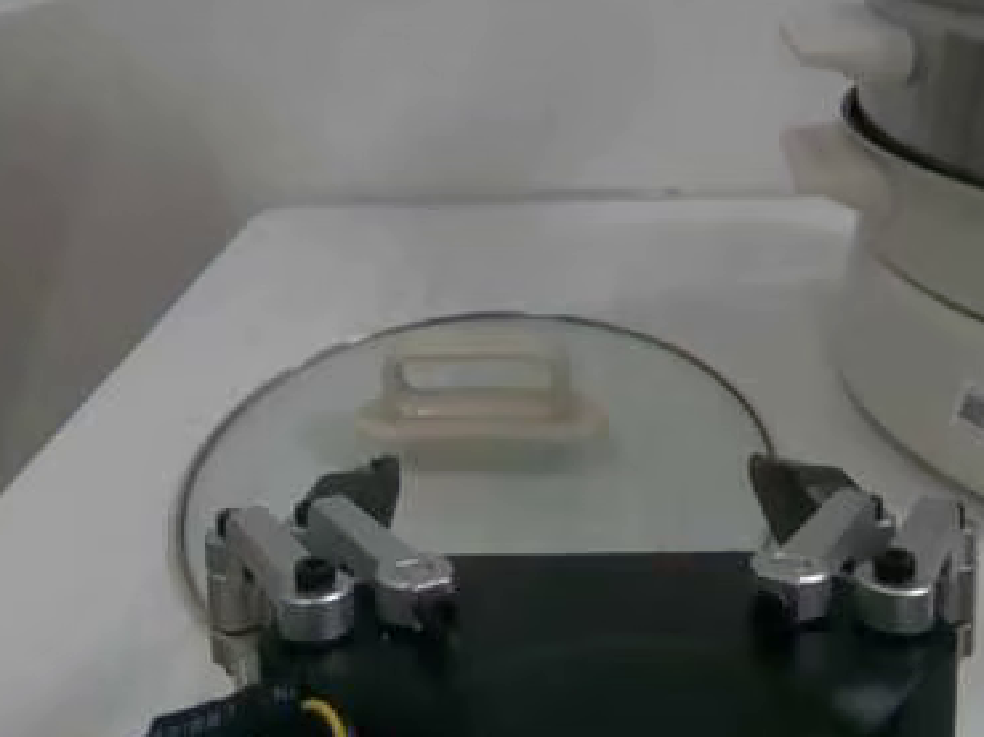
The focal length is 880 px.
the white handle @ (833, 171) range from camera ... 407 millimetres.
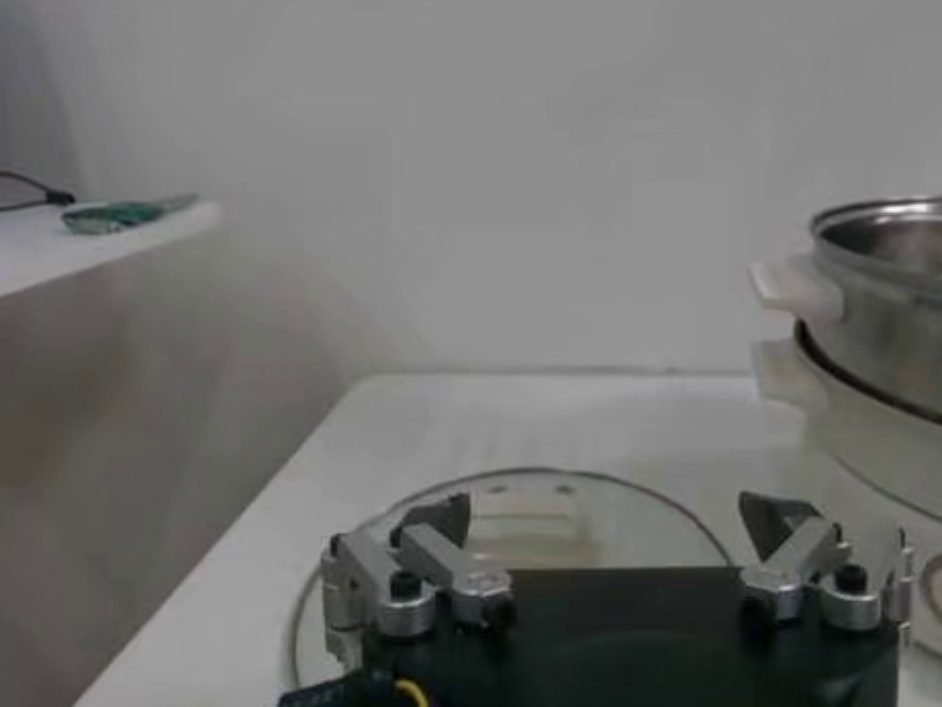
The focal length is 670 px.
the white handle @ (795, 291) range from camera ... 389 millimetres.
